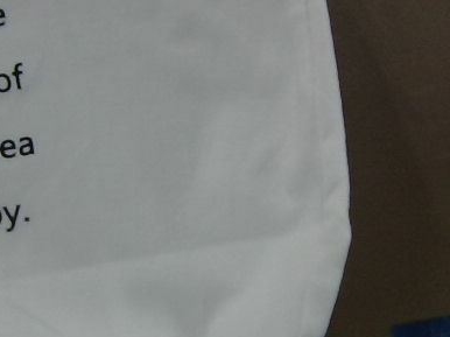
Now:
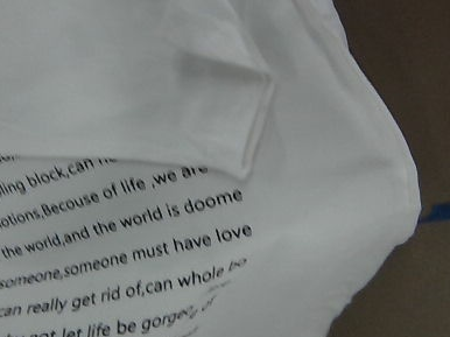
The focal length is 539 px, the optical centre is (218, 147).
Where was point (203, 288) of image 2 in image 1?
out of view
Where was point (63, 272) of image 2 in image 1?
out of view
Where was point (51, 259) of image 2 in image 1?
out of view
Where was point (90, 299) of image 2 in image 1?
out of view
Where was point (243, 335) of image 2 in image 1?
out of view
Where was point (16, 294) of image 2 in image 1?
out of view
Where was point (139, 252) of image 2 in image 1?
out of view
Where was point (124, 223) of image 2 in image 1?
out of view
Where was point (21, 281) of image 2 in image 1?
out of view
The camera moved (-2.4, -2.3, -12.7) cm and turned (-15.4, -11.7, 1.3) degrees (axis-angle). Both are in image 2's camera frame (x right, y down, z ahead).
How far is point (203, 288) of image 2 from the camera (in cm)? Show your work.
Match in image 1: out of view, so can't triangulate
Depth by eye ≈ 26.3 cm
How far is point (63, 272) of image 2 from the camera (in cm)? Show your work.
Match in image 1: out of view, so can't triangulate
Depth by eye ≈ 27.9 cm
